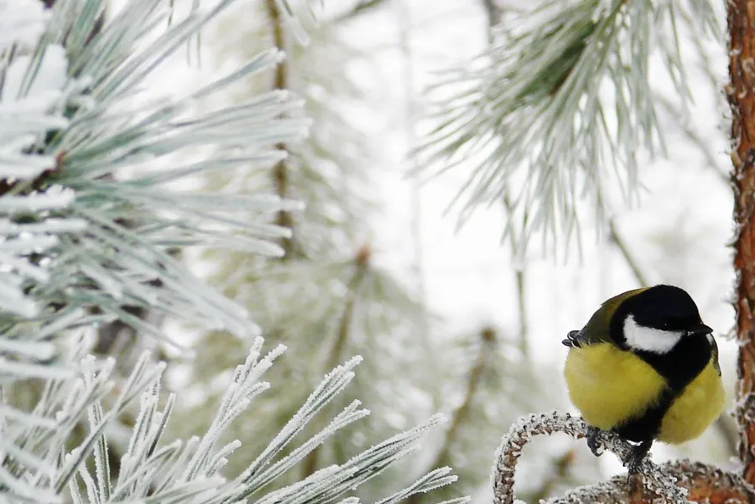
1. the great tit bird at pixel <644, 368>, width
In inches, please. Digits only.
2.7
2. What distance separates the great tit bird at pixel <644, 368> from the camera? In inches, please. Digits only.
25.2
